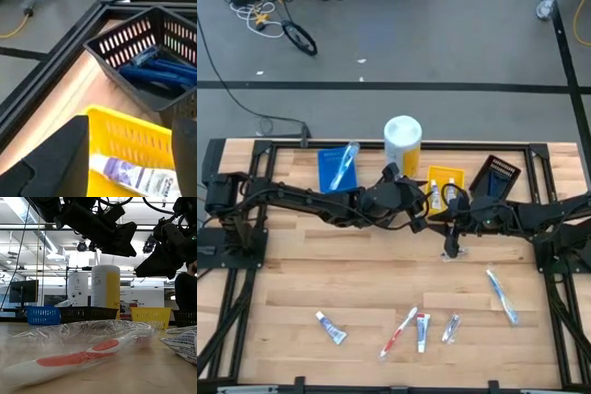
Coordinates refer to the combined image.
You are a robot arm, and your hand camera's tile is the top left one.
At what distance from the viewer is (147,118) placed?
0.39 m

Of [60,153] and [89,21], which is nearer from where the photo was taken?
[60,153]

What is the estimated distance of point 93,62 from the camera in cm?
48.5

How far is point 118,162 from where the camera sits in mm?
326

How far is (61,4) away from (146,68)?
2.17 meters

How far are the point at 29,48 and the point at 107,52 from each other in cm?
181.4

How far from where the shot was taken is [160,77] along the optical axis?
1.329ft

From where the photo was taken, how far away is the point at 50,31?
7.435ft

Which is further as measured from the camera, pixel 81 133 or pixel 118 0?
pixel 118 0

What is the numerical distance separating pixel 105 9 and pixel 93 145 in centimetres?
26.7

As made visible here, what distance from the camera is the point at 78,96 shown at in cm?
44.3

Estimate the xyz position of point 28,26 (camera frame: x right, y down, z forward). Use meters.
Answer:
(-0.470, -0.487, 2.391)

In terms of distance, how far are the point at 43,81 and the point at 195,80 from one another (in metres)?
0.18

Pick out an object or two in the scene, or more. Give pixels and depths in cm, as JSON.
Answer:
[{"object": "black bin", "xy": [163, 75], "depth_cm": 40.5}, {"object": "yellow bin", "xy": [125, 160], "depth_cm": 32.9}]

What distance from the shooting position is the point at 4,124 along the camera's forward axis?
418 mm

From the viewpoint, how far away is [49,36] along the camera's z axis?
2224mm

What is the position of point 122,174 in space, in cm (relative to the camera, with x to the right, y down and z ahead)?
(2.1, 6.5, 31.8)

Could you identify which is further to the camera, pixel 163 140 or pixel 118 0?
pixel 118 0
